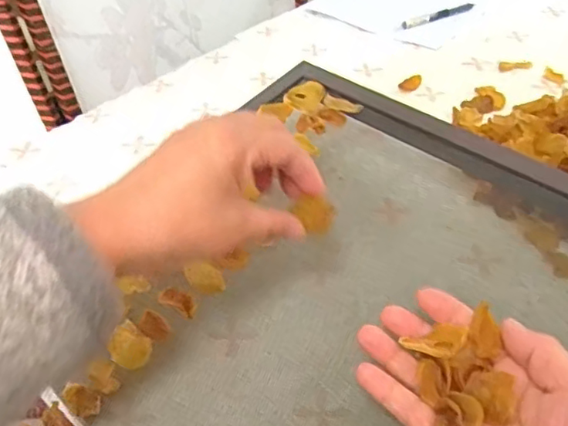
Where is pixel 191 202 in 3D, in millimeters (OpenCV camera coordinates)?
(-46, -5, 298)

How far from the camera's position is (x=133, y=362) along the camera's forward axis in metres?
0.39

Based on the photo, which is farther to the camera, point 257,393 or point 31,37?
point 31,37

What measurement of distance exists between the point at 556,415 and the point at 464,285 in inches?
6.16

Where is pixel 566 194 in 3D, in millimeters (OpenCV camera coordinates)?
(216, -14, 442)

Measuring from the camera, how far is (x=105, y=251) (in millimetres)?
277

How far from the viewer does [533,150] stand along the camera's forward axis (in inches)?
19.34

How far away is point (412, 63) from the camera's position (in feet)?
2.18

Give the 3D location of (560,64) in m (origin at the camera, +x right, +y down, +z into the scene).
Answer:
(0.295, -0.158, 0.617)

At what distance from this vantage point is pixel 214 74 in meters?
0.72

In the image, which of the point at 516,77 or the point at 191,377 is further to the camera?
the point at 516,77

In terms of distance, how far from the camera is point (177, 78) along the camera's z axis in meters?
0.71

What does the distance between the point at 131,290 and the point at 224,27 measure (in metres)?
0.62

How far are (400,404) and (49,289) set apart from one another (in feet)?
0.60

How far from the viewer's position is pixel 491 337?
0.32 meters

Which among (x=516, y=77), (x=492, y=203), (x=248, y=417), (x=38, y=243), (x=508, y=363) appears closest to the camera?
(x=38, y=243)

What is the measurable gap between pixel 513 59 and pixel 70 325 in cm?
55.4

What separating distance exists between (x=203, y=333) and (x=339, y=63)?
390 millimetres

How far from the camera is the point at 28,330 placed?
0.863ft

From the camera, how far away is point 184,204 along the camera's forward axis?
0.974ft

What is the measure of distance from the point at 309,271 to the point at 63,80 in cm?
44.4

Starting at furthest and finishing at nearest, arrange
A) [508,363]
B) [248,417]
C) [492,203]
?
[492,203]
[248,417]
[508,363]

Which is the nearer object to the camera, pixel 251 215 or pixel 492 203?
pixel 251 215
